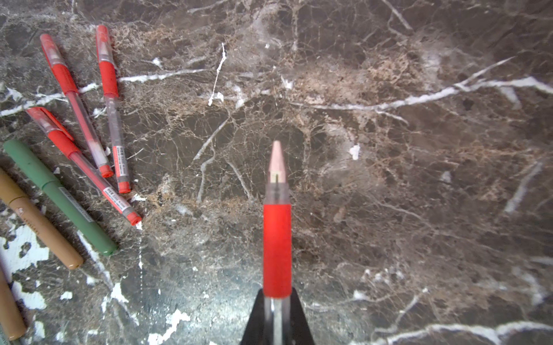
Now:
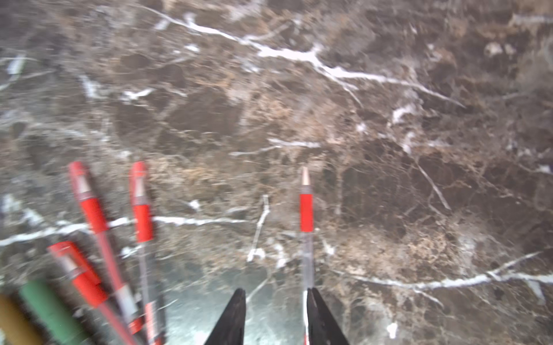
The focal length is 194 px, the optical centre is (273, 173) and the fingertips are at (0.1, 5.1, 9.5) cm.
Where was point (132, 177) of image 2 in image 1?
[97, 41]
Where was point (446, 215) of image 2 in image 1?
[407, 35]
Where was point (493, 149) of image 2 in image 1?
out of view
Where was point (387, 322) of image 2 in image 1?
[349, 145]
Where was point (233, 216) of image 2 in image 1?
[192, 66]
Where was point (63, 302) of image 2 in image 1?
[43, 162]
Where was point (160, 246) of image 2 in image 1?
[127, 103]
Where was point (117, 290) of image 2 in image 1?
[89, 145]
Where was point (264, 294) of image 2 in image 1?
[225, 134]
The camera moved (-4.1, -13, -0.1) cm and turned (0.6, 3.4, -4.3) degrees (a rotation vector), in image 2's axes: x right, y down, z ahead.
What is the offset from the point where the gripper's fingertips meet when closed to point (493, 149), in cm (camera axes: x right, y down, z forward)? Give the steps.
Match in image 1: out of view, so can't triangulate
Depth by eye ≈ 17.2 cm
Right of the camera ≈ 19.6 cm
Down from the camera ≈ -2.0 cm
From the fingertips = (right, down, depth) - fingertips = (19.6, -2.0, 17.2) - (0.1, 5.1, 9.5) = (19.5, -7.1, 7.7) cm
Would the fingertips close on that exact spot? no
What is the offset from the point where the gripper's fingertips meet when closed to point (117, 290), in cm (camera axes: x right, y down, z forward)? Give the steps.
Match in image 1: (89, 145)
Lens distortion: small
Corrected for the turn = (89, 145) rotated by (-0.6, -3.4, 4.3) degrees = (69, 130)
Disparity in y = 130 - 290 = -160 px
Pixels from centre = 130 - 173 = -43 px
Depth = (focal length · move down - pixels from centre · move ahead) / disparity = (194 · (-13) - (-43) · (-0.1)) / (-160) = (-2522 - 4.3) / (-160) = -2526.3 / (-160) = 15.8 cm
Right of the camera ≈ -12.8 cm
Down from the camera ≈ 8.9 cm
From the fingertips = (right, down, depth) - fingertips = (-12.8, 8.9, 15.8) - (0.1, 5.1, 9.5) = (-12.9, 3.8, 6.3) cm
Would the fingertips close on that exact spot? no
